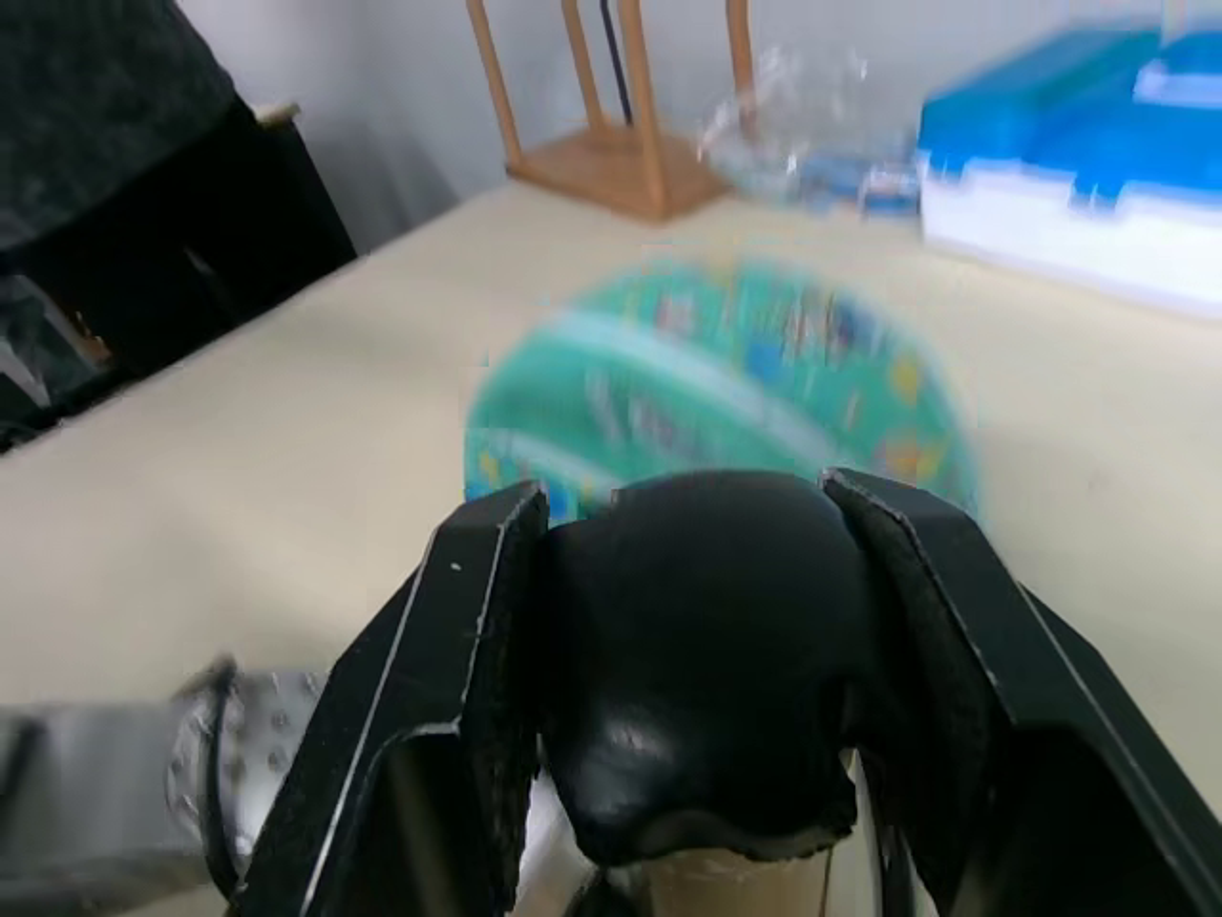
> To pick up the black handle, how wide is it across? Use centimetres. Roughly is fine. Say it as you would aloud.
three centimetres
